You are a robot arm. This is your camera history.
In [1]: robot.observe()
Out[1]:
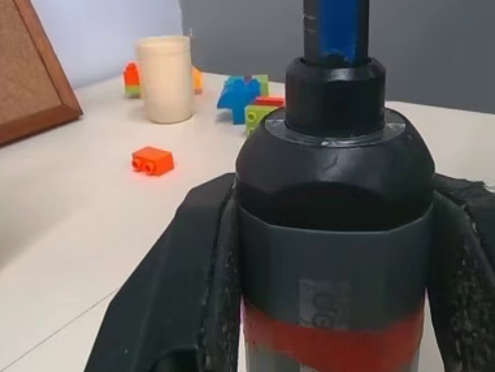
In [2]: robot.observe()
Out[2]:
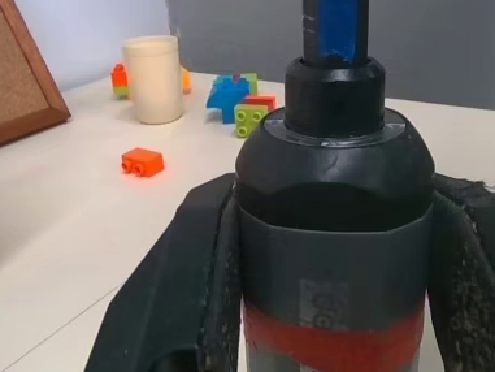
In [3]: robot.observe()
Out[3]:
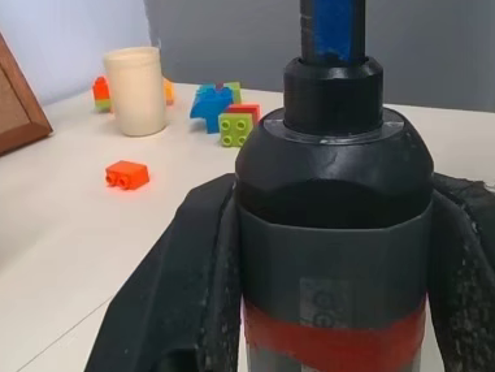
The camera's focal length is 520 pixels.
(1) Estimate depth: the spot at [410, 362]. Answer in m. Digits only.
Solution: 0.09
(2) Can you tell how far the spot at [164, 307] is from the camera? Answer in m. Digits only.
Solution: 0.07
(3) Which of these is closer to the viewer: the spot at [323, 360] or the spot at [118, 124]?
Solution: spot at [323, 360]
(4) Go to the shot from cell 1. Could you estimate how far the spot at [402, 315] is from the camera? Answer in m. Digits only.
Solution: 0.08
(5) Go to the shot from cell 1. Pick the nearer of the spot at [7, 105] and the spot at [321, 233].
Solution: spot at [321, 233]
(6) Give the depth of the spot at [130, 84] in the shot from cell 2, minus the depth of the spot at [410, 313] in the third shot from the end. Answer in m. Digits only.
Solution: 0.48
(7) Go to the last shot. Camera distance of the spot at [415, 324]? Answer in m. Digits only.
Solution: 0.09
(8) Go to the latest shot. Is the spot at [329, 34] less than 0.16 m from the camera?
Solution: yes
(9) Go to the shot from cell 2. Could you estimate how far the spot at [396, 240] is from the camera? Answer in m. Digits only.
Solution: 0.08
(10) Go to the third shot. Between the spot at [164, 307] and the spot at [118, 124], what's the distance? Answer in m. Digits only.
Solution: 0.54
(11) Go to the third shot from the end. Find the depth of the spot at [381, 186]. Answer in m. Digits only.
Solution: 0.07
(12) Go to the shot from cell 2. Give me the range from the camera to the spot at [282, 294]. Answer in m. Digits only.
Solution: 0.08
